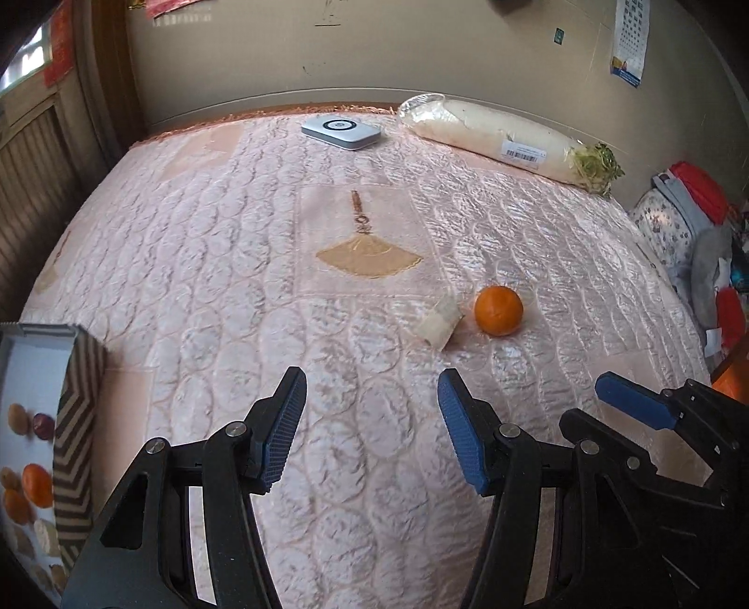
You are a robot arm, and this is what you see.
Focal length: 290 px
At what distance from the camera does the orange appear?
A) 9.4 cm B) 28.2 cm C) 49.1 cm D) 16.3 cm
D) 16.3 cm
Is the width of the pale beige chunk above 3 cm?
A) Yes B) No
B) No
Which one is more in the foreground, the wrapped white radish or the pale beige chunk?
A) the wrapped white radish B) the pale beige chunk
B) the pale beige chunk
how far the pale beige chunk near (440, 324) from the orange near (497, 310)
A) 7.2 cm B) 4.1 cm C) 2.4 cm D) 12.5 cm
B) 4.1 cm
